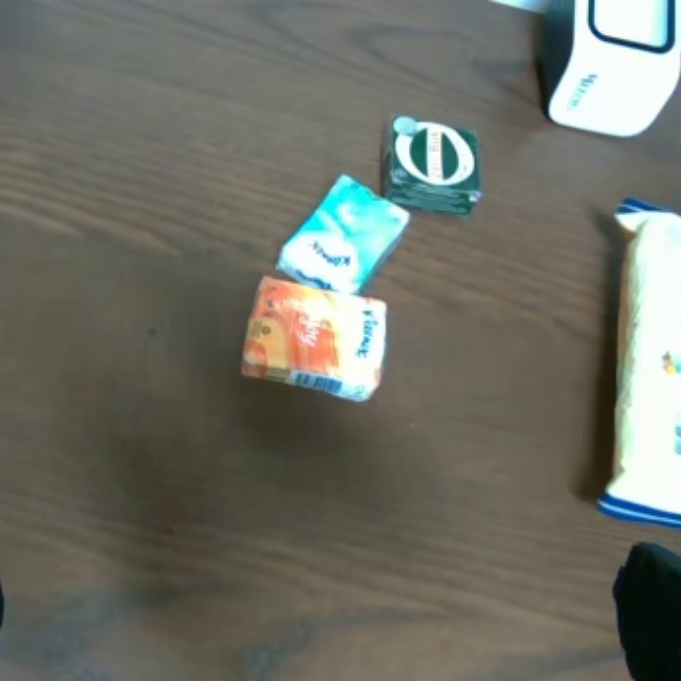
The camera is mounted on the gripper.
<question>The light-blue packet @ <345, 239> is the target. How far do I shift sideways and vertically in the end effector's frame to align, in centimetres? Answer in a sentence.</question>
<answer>You'd move 2.4 centimetres to the right and 3.2 centimetres down.</answer>
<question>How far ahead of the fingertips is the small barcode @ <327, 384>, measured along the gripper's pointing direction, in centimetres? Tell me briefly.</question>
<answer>Approx. 23.4 centimetres.</answer>
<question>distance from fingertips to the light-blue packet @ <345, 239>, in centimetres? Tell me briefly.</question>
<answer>Around 30.2 centimetres to the light-blue packet @ <345, 239>.</answer>
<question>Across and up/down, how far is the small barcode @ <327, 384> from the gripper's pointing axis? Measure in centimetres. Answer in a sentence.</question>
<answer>Aligning the claw with the small barcode @ <327, 384> in the end effector's frame takes 1.3 centimetres to the right and 9.4 centimetres down.</answer>
